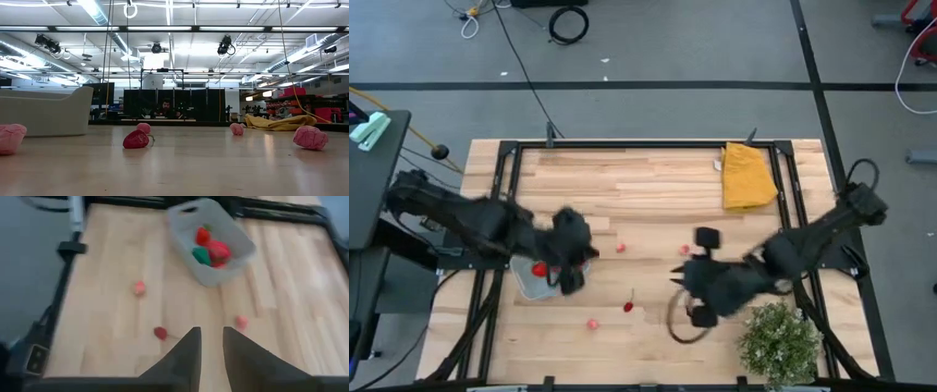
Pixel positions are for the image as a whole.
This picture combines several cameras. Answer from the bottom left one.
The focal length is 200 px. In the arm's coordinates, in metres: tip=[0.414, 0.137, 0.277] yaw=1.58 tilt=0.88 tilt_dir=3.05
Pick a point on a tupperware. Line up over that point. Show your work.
Tupperware: at (212, 242)
Where the gripper would land: (180, 386)
Error right in the picture ≈ 0.060 m
Error up in the picture ≈ 0.316 m
Picture right, in the arm's axes = (cos(yaw), sin(yaw)) = (cos(1.58), sin(1.58)) = (-0.009, 1.000)
Picture up, in the arm's axes = (-sin(yaw), cos(yaw)) = (-1.000, -0.009)
Move = error right · picture right + error up · picture up = 0.060 · (-0.009, 1.000) + 0.316 · (-1.000, -0.009) = (-0.317, 0.057) m
Goal = tip + move = (0.414, 0.137) + (-0.317, 0.057) = (0.097, 0.194) m
Distance to move = √((-0.317)² + 0.057²) = 0.322 m
Lined up to begin with (within 0.02 m)? 0.322 ≥ 0.02, so no
